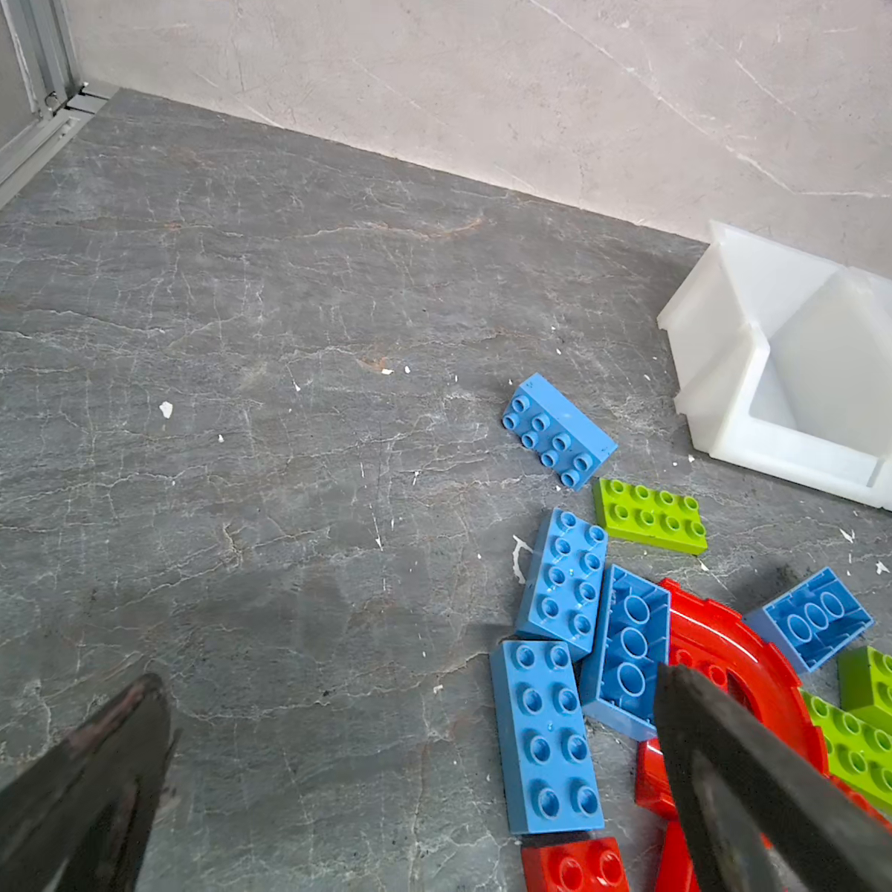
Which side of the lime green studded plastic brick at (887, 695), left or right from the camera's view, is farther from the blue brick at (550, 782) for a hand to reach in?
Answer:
right
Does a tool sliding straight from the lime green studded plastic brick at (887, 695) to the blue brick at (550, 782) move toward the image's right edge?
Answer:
no
